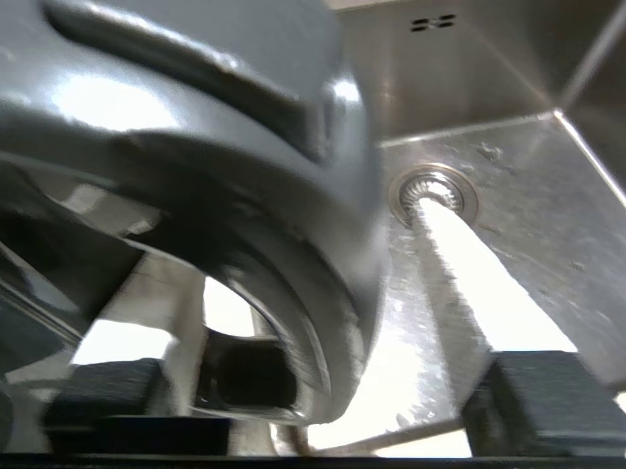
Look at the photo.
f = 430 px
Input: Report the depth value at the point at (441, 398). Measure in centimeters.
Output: 45.4
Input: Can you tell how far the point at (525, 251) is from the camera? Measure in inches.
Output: 21.5
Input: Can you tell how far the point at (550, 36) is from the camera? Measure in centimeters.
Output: 54.4
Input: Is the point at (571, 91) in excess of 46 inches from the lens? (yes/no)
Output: No.
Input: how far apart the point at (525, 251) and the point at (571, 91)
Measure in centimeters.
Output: 25.6
